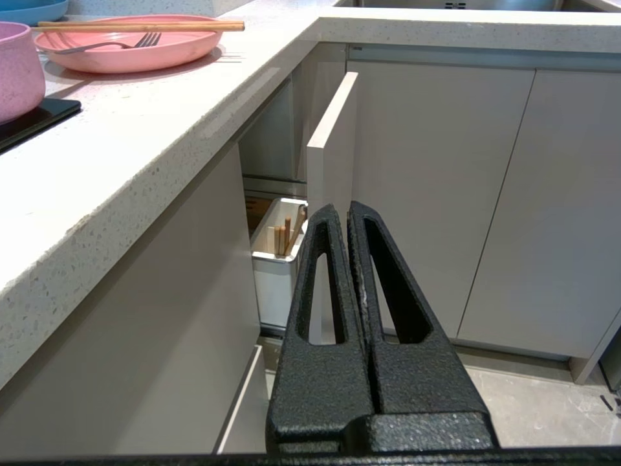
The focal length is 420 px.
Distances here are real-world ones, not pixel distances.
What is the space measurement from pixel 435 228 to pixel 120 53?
0.681m

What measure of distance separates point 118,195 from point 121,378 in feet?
0.482

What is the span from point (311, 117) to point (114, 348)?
59.0 centimetres

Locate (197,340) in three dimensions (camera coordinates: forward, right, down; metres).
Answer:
(0.443, -0.121, 0.114)

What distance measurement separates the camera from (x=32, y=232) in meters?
0.208

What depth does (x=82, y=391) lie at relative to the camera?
26.3 cm

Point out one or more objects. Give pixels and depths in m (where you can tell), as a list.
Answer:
- grey fork (81,48)
- wooden chopsticks (140,27): 0.481 m
- shallow pink plate (149,55): 0.411 m

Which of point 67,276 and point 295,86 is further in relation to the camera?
point 295,86

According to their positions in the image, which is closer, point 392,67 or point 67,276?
point 67,276

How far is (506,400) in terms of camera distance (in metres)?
0.990

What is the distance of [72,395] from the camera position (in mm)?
254

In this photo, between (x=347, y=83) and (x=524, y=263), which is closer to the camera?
(x=347, y=83)

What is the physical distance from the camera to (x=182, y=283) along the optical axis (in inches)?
15.24

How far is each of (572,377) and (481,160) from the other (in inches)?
25.59

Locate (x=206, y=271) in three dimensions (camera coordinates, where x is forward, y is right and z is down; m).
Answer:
(0.444, -0.111, 0.041)

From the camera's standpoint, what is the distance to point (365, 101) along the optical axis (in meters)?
0.768

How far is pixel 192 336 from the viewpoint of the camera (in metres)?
0.426

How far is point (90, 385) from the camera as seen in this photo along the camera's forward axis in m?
0.271
